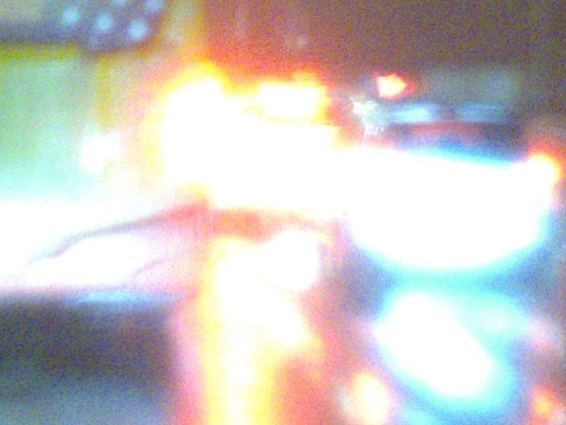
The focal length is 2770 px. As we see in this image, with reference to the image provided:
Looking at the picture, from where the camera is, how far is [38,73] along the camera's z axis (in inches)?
589

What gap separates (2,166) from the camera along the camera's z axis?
49.1ft

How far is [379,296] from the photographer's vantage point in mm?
21695

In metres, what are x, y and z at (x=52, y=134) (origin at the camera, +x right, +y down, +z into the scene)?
(-1.25, -0.42, 14.98)

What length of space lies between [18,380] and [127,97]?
5.37 ft

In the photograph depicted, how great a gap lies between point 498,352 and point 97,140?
7176mm

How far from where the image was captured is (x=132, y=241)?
1506 cm

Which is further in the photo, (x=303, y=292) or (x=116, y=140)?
(x=303, y=292)

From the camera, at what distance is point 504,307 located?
2145cm

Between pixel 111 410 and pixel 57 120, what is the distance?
1.61m

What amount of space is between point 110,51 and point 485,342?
719cm

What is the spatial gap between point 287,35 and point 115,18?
54.5m

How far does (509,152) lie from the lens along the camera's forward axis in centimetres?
2156

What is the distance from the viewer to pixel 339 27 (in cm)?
6956

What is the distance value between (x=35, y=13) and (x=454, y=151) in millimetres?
7121

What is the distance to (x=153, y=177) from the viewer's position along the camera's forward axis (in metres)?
15.0

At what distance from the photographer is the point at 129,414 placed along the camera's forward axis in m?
15.2

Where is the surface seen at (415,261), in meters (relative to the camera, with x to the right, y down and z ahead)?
(1.02, 0.37, 21.47)

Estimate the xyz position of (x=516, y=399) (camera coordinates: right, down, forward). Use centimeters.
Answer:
(180, 143, 2152)

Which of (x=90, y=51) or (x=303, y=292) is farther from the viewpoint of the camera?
(x=303, y=292)
